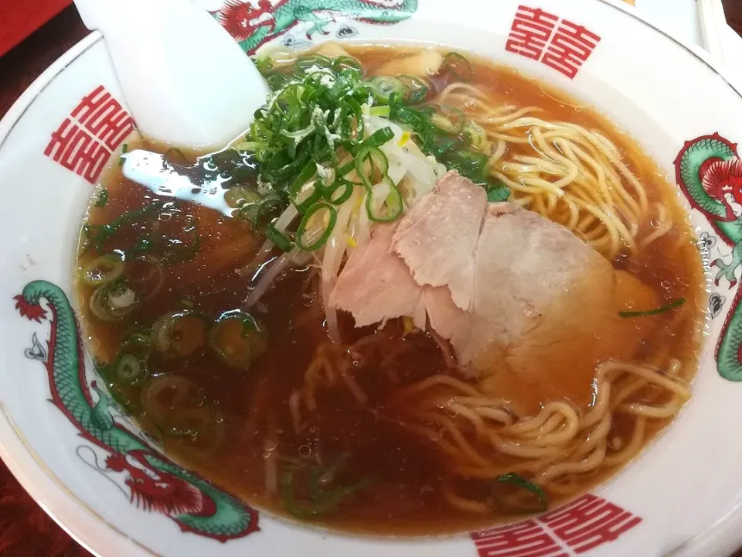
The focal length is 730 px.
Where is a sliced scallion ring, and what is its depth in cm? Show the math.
Pixel: (238, 339)
Endpoints: (217, 319), (257, 357)
Size in the image = sqrt((257 - 217)^2 + (357 - 319)^2) = 55 px
Physical size: about 1.5 cm
Distance from the camera = focal length * physical size / size in the image = 730 * 1.5 / 55 = 19.9 cm
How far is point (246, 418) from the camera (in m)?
0.190
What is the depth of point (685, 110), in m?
0.229
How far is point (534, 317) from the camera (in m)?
0.194
